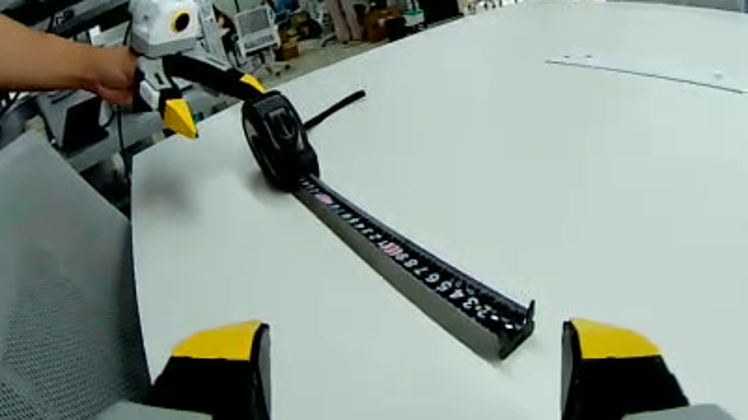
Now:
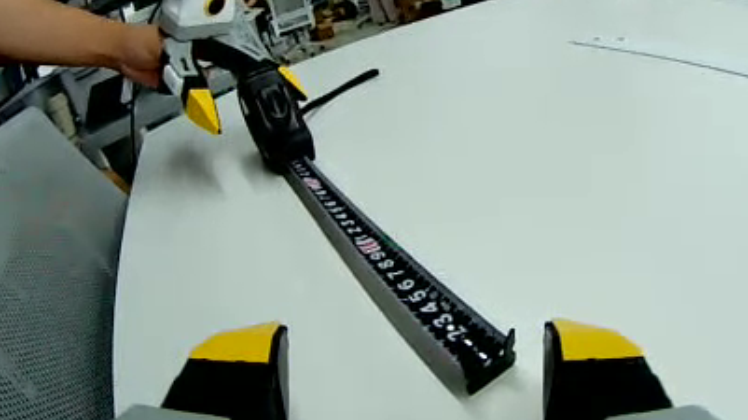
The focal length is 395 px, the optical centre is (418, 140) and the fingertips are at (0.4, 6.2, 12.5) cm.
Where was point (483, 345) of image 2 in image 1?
[509, 318]
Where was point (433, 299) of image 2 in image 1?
[459, 287]
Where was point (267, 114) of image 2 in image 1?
[276, 136]
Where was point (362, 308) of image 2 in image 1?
[392, 302]
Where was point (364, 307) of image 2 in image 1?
[394, 301]
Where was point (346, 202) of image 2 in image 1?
[361, 213]
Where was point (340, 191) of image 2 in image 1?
[353, 204]
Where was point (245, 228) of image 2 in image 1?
[262, 243]
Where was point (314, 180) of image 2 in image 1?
[324, 195]
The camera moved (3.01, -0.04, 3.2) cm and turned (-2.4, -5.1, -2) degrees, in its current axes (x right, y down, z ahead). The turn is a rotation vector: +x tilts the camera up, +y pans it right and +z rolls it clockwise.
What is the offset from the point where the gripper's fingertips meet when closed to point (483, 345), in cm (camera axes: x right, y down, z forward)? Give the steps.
In image 1: (509, 318)
Lens distortion: noticeable, but triangulation still works here
Without the rotation = (509, 318) rotated by (2.4, 5.1, 2) degrees = (539, 306)
Shift in x = 539 - 483 = 56 px
Pixels from centre = 539 - 418 = 121 px
Depth = (focal length * move right - pixels from centre * move ahead) / shift = (395 * 3.01 - 121 * 3.2) / 56 = (1188.95 - 387.2) / 56 = 801.75 / 56 = 14.3 cm
Right of the camera ~ 2.6 cm
Down from the camera ~ 8.3 cm
From the fingertips = (right, down, depth) - fingertips = (2.6, 8.3, 14.3) - (0.4, 6.2, 12.5) = (2.2, 2.1, 1.8) cm
Between the fingers? no
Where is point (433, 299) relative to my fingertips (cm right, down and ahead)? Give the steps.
In image 1: (459, 287)
Lens distortion: small
Without the rotation = (459, 287) rotated by (2.4, 5.1, 2) degrees = (489, 272)
Shift in x = 489 - 433 = 56 px
Pixels from centre = 489 - 418 = 71 px
Depth = (focal length * move right - pixels from centre * move ahead) / shift = (395 * 3.01 - 71 * 3.2) / 56 = (1188.95 - 227.2) / 56 = 961.75 / 56 = 17.2 cm
Right of the camera ~ 0.7 cm
Down from the camera ~ 7.4 cm
From the fingertips = (right, down, depth) - fingertips = (0.7, 7.4, 17.2) - (0.4, 6.2, 12.5) = (0.3, 1.2, 4.7) cm
Between the fingers? no
